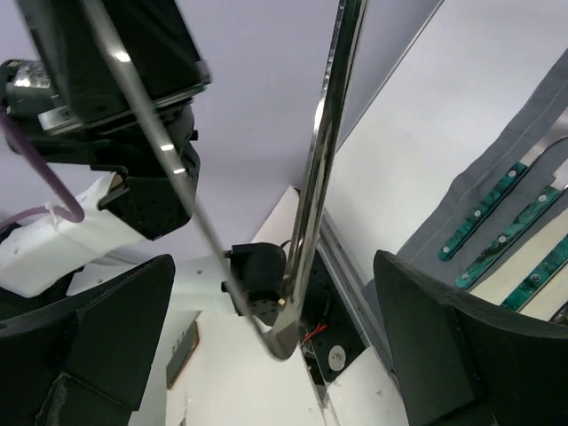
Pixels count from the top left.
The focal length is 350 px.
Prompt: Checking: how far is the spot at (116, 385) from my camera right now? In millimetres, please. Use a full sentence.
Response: The spot at (116, 385) appears at a camera distance of 100 millimetres.

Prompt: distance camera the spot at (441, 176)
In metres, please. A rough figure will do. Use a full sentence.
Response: The range from the camera to the spot at (441, 176) is 0.40 metres.

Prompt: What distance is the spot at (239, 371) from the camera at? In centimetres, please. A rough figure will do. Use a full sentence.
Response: Measured from the camera, the spot at (239, 371) is 61 centimetres away.

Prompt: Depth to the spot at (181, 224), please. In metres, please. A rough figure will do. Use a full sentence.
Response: Seen from the camera, the spot at (181, 224) lies at a depth of 0.30 metres.

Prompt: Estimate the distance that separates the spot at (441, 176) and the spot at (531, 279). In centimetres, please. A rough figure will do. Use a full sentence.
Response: The vector from the spot at (441, 176) to the spot at (531, 279) has a length of 16 centimetres.

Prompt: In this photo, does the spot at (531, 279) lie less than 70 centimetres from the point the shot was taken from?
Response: yes

